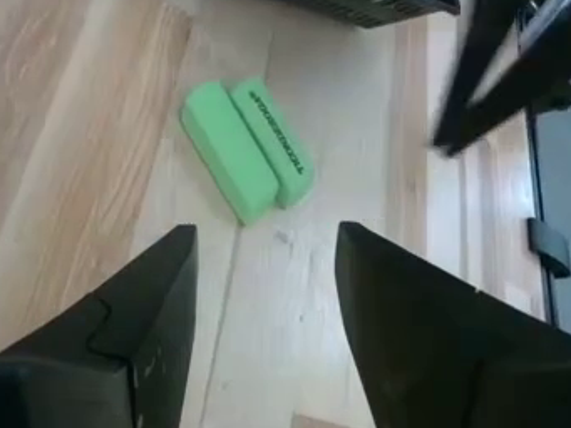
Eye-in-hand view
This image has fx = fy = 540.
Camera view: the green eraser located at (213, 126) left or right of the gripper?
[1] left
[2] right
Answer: 1
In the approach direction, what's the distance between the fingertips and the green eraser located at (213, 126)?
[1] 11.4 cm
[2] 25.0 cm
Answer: 1
